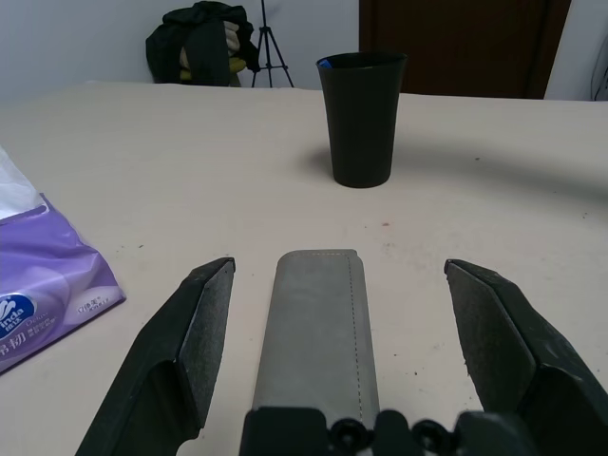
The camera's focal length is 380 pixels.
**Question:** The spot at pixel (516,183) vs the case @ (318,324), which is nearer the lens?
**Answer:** the case @ (318,324)

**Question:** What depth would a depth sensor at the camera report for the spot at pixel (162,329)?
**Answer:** ~8.3cm

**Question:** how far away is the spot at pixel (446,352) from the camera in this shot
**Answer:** ~20.7cm

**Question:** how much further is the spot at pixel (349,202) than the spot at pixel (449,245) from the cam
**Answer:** ~6.7cm

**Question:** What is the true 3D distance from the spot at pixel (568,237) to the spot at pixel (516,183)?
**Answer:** ~8.9cm

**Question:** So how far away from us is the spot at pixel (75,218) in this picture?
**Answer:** ~37.1cm

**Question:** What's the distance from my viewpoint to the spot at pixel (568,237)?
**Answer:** ~28.1cm

